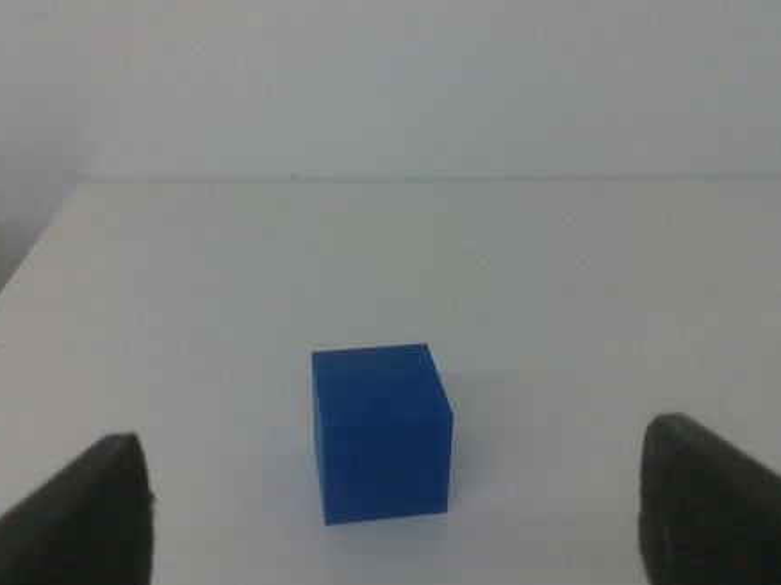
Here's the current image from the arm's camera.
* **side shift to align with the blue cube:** 2 mm to the left
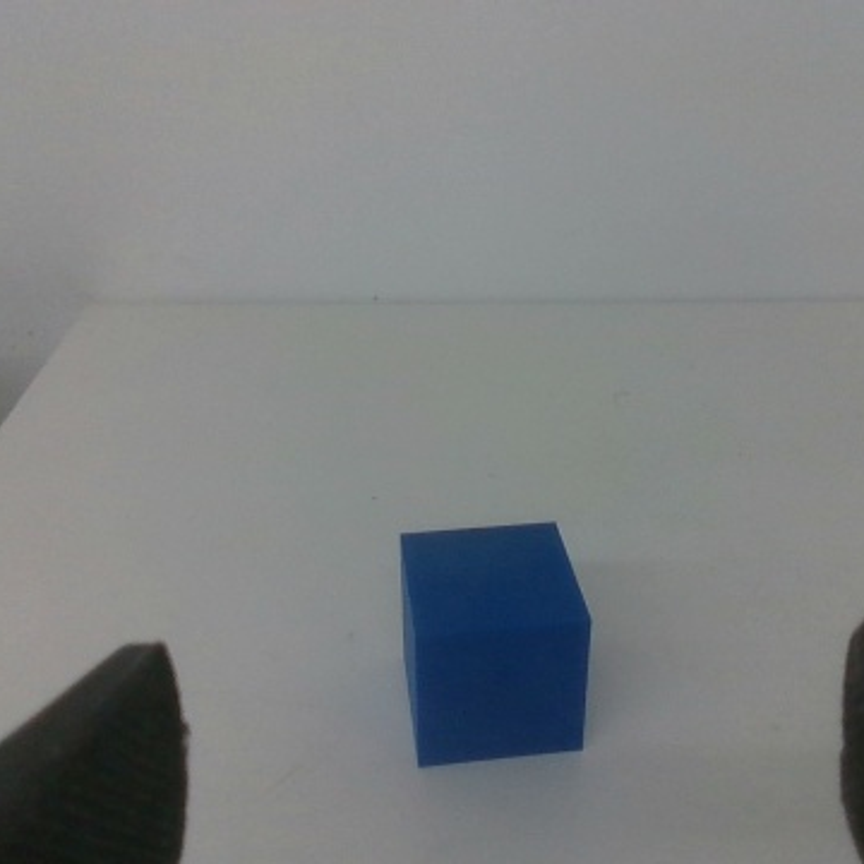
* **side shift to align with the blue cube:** 2 mm to the left
